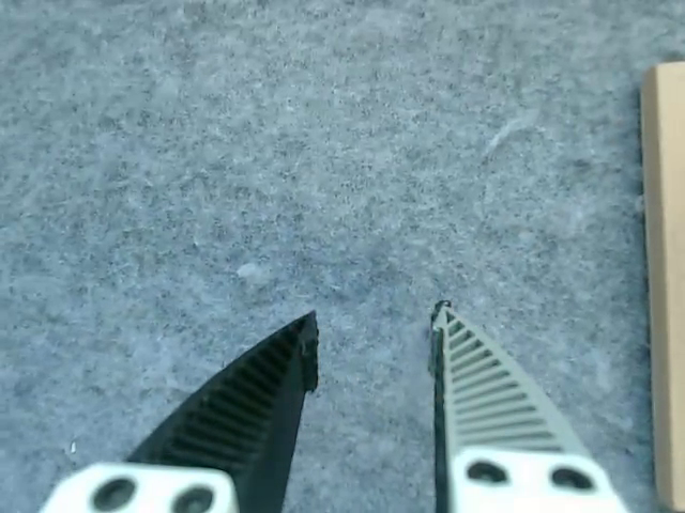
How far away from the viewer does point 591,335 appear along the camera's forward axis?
0.139 metres

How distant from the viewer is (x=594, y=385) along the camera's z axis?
0.455 ft

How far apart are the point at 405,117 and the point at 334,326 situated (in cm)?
6.6

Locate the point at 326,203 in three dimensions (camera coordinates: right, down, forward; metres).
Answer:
(-0.005, -0.016, 0.146)

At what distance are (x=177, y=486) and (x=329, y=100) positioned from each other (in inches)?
4.40

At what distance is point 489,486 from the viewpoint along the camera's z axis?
70mm

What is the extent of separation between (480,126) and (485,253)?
37 millimetres

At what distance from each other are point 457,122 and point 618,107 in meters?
0.045

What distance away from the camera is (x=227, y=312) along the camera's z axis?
14.8 centimetres

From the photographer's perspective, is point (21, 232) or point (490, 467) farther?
point (21, 232)

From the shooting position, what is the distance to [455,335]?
0.112 metres

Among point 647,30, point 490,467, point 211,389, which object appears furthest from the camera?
point 647,30

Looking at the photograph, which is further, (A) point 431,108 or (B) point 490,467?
(A) point 431,108

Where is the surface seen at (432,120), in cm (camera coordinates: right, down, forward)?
(2.7, -4.1, 14.3)

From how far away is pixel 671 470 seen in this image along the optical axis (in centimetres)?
12.9

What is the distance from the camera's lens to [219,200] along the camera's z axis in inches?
5.84

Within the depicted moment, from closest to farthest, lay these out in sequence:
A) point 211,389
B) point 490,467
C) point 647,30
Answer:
point 490,467 → point 211,389 → point 647,30

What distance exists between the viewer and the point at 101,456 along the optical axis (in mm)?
154

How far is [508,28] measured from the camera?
141 millimetres

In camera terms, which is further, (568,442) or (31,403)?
(31,403)

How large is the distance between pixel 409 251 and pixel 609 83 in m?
0.074

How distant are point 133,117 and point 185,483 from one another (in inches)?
4.69

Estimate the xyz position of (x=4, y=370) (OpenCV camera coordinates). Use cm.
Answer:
(-11.0, 3.7, 15.8)
